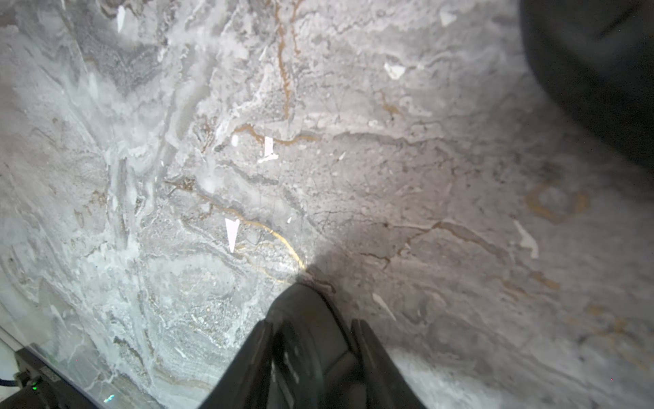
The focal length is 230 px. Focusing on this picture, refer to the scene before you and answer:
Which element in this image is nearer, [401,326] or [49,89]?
[401,326]

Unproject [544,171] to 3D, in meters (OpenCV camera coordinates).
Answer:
(0.072, -0.009, 0.071)

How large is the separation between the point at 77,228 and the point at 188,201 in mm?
149

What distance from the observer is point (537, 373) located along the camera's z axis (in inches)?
3.20

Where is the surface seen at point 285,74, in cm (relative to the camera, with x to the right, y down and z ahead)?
(-1.2, -5.1, 9.8)

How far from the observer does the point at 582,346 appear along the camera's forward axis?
0.075 metres

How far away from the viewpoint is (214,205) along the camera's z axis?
0.423 ft

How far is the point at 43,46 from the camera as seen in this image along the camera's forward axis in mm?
170

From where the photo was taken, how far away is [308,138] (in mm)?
100

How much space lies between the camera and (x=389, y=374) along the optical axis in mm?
64

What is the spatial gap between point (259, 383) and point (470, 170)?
0.096 metres

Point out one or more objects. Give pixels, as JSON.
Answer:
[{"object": "mouse", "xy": [304, 303]}]

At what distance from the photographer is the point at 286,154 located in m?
0.105

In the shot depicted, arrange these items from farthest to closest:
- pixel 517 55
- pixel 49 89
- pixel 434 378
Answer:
pixel 49 89 > pixel 434 378 > pixel 517 55

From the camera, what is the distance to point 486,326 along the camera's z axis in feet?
0.279

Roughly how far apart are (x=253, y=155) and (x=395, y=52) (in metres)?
0.073

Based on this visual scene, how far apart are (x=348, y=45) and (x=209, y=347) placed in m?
0.183

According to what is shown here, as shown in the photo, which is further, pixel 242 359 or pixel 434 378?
pixel 434 378
